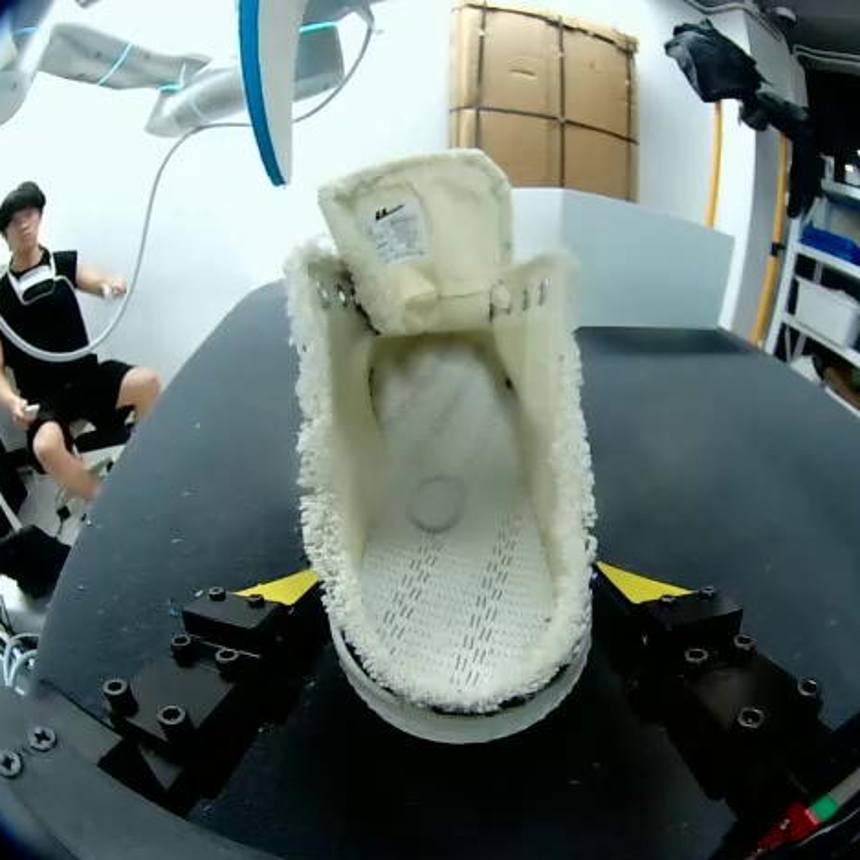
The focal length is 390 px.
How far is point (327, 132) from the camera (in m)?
1.05
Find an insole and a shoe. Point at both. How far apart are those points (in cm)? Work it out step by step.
Insole: pixel (457, 595), depth ~ 10.9 cm
Shoe: pixel (450, 485), depth ~ 15.1 cm
Gap across the image ~ 2.9 cm
Depth gap = 15.1 - 10.9 = 4.2 cm
Straight-line distance = sqrt(gap across the image**2 + depth gap**2) = sqrt(2.9**2 + 4.2**2) = 5.1 cm
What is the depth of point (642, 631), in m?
0.07
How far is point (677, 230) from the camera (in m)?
0.35
